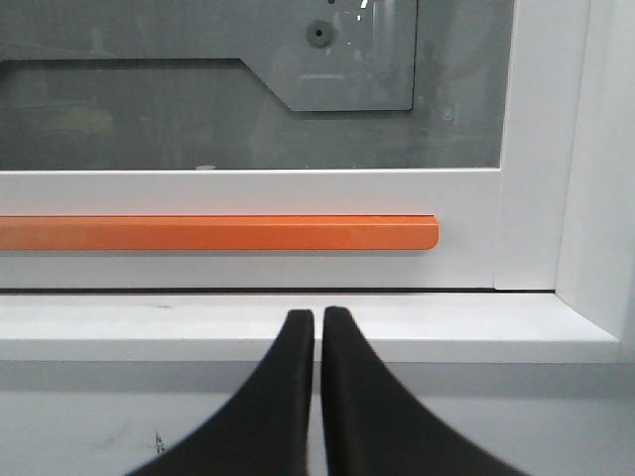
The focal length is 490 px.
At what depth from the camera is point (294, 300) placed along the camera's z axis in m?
0.415

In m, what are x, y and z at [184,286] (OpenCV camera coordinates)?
(-0.118, 0.056, 0.427)

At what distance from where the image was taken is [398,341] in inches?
14.47

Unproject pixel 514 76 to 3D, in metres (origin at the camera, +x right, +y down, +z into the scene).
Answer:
(0.150, -0.112, 0.381)

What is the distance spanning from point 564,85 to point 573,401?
0.807ft

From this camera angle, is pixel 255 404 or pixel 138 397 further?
pixel 138 397

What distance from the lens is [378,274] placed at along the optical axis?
426 millimetres

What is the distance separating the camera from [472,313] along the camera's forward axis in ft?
1.294

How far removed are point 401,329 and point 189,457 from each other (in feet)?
1.079

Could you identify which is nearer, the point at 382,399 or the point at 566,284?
the point at 382,399

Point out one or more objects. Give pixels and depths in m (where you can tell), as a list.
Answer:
- white ledge [476, 321]: 0.384 m
- glass pane [150, 110]

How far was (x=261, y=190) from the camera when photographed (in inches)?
16.08

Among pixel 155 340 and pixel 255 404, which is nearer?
pixel 255 404

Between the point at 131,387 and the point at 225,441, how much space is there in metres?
0.362

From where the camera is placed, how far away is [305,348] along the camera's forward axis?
0.097 m

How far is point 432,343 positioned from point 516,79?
21.2 centimetres

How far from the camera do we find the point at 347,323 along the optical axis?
10.9 cm

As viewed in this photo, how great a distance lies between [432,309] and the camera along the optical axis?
40.0 centimetres
